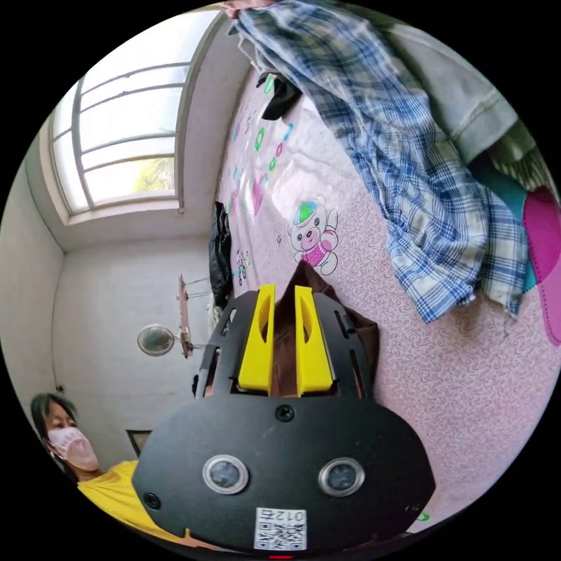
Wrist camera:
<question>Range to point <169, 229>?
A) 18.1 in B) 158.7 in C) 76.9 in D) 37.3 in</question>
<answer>C</answer>
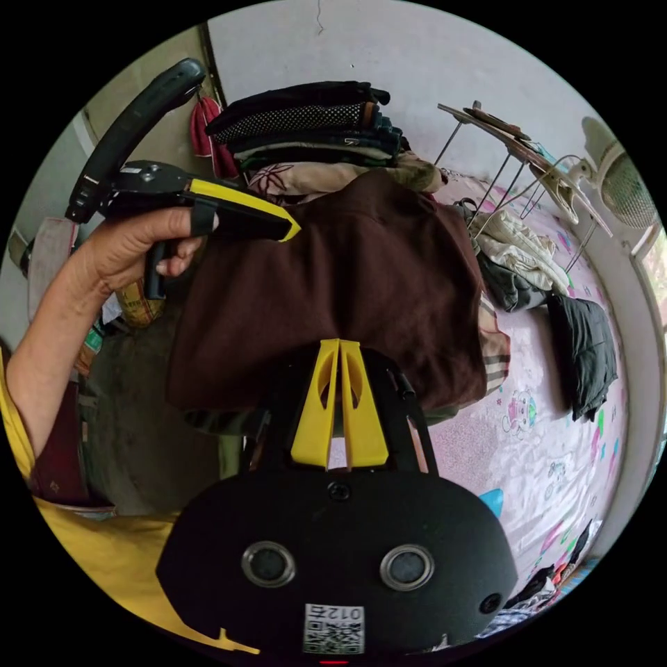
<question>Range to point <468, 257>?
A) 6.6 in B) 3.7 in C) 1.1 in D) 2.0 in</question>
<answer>A</answer>
